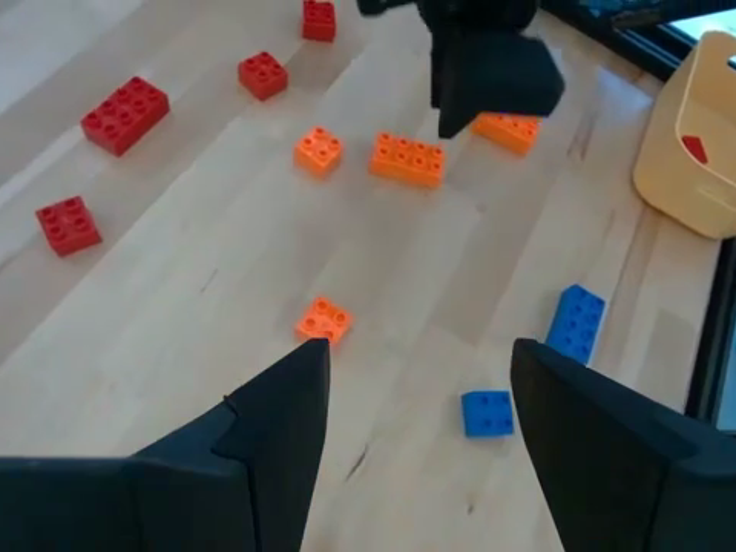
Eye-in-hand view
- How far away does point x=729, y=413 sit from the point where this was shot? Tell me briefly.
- Estimated at 153.1 centimeters.
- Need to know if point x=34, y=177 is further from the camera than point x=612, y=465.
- Yes.
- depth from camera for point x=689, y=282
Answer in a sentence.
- That's 48.9 centimeters.
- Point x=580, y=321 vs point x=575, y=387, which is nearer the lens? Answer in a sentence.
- Point x=575, y=387 is closest.
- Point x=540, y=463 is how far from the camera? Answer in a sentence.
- It's 8.8 centimeters away.
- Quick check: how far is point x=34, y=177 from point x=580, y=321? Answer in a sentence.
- They're about 45.2 centimeters apart.
